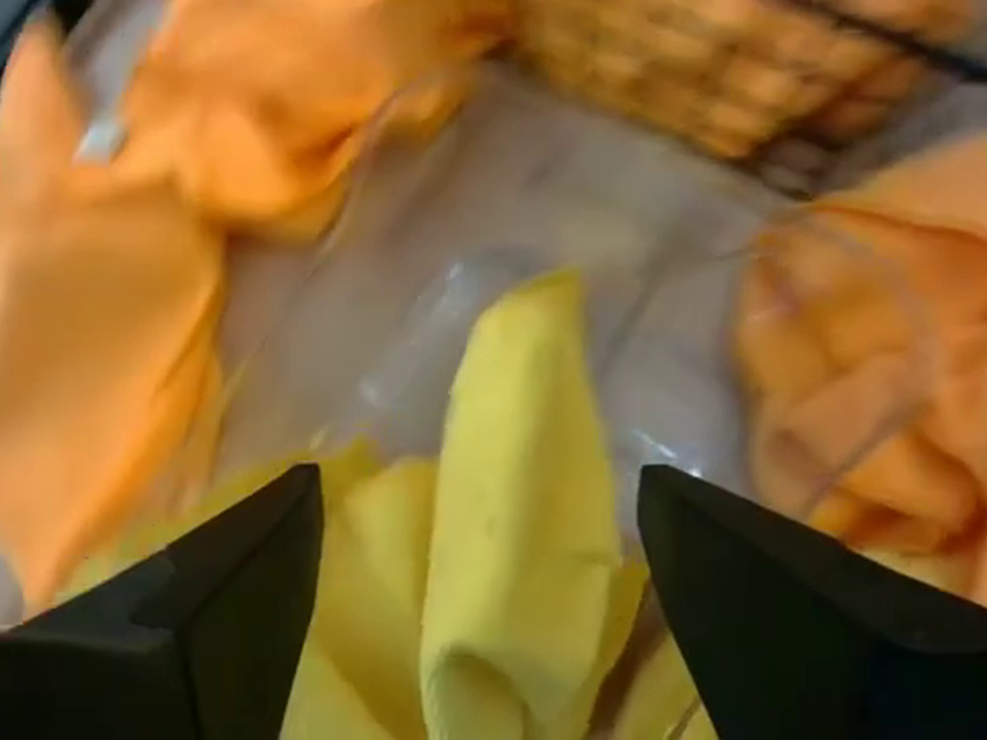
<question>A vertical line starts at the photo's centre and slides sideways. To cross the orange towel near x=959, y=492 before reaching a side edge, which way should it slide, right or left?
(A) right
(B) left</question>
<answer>A</answer>
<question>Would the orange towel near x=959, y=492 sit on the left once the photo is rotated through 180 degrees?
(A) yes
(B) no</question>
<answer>A</answer>
